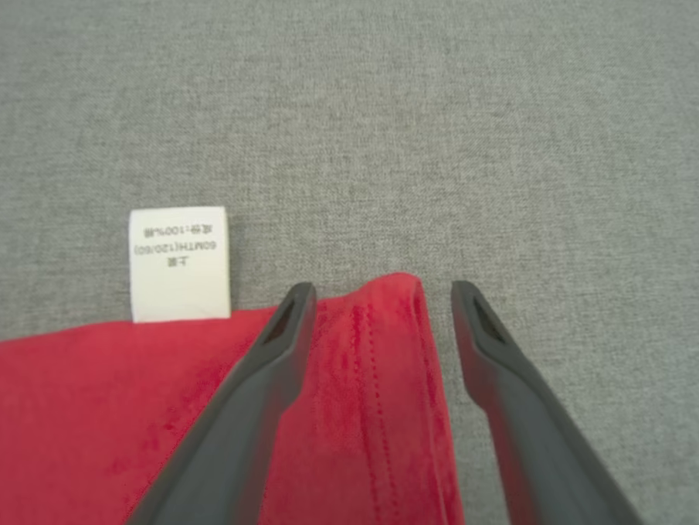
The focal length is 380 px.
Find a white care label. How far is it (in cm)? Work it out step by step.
Pixel: (180, 252)
Endpoints: (177, 208), (181, 319)
Size in pixels = sqrt((181 - 177)^2 + (319 - 208)^2) = 111 px
Actual size ≈ 3.2 cm
Depth = focal length * actual size / size in pixels = 380 * 3.2 / 111 = 11.0 cm
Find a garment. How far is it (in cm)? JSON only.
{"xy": [29, 426], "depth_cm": 9.9}
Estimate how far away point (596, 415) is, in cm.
11.6
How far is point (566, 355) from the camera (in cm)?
12.0
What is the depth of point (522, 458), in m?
0.06
